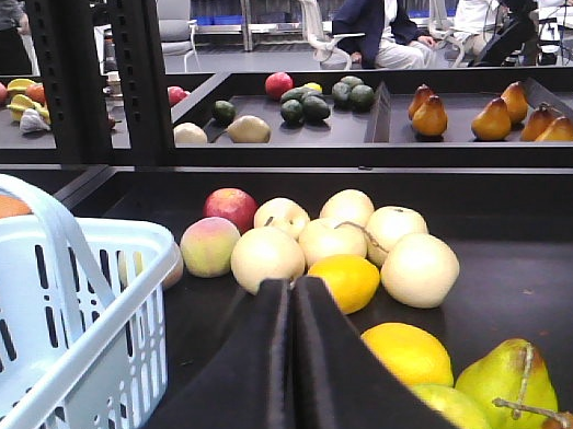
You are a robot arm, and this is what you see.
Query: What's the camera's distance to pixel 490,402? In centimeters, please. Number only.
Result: 41.5
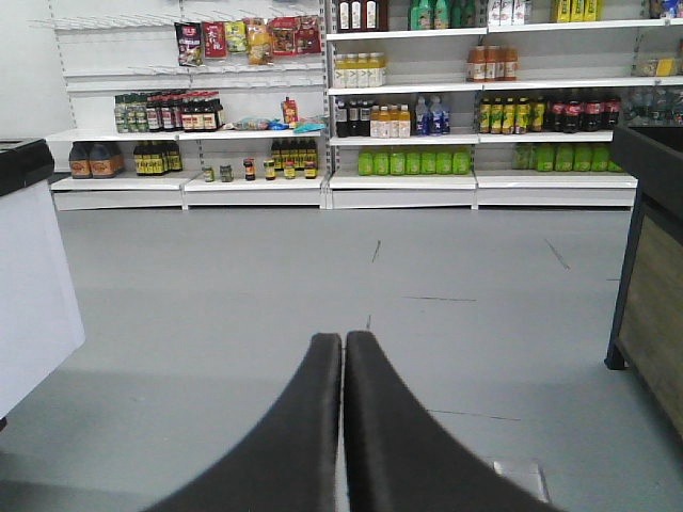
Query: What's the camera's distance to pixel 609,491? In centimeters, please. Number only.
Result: 123.8
